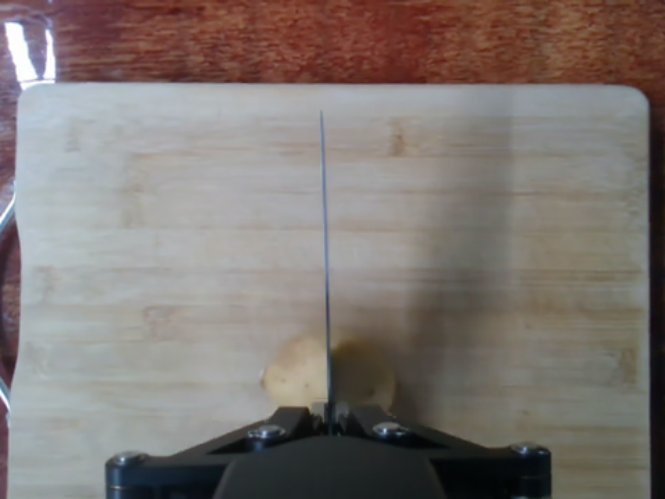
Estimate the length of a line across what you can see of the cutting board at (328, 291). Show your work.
Physical size ≈ 32.4 cm
Opposite edges: (22, 291), (647, 291)
Size in the image = 647 - 22 = 625 px
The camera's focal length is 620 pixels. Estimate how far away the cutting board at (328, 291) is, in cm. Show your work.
Depth = focal length · physical size / size in the image = 620 · 32.4 / 625 = 32.1 cm
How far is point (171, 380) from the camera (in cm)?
32.6
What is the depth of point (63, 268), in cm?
32.9
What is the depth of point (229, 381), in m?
0.325
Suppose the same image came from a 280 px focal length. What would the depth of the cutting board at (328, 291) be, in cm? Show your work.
Depth = focal length · physical size / size in the image = 280 · 32.4 / 625 = 14.5 cm
